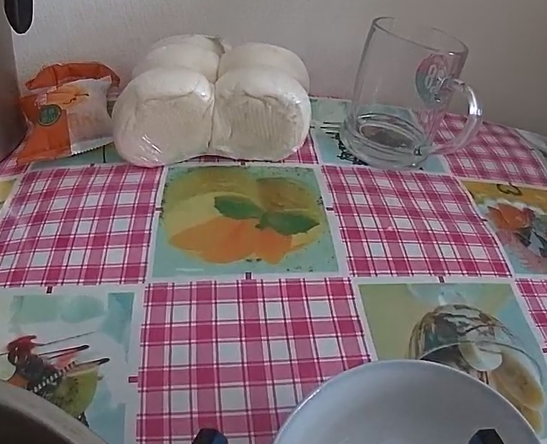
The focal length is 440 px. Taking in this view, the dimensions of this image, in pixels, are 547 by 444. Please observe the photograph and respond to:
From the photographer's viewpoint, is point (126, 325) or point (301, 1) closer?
point (126, 325)

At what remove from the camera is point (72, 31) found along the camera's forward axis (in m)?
0.410

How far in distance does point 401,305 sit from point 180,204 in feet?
0.528

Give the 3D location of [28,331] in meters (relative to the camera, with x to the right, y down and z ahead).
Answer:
(-0.142, 0.053, 0.218)

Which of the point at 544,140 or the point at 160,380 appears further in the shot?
the point at 544,140

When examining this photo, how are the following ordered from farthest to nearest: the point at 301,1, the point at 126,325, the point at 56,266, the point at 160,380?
the point at 301,1 → the point at 56,266 → the point at 126,325 → the point at 160,380

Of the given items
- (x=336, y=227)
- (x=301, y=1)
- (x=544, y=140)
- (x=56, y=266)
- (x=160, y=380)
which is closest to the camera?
(x=160, y=380)

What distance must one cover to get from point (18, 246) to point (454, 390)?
276 millimetres

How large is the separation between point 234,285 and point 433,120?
0.210m

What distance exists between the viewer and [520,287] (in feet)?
0.891

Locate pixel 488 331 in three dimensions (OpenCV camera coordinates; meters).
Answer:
(0.132, 0.064, 0.241)

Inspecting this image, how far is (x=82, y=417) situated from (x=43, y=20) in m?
0.409

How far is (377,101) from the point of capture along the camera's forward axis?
340mm

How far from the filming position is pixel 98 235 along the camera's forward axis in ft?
0.903

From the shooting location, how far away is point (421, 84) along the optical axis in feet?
1.028

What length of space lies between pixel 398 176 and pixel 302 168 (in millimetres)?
82

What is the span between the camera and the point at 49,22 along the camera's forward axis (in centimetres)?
39.7

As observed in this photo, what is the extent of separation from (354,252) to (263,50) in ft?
0.610

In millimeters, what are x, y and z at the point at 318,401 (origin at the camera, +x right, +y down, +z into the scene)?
(15, 64, 148)

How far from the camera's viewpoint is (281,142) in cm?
33.4

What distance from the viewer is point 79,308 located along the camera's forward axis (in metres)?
0.234

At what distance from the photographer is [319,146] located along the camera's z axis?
1.247ft

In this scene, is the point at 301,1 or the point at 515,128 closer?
the point at 301,1
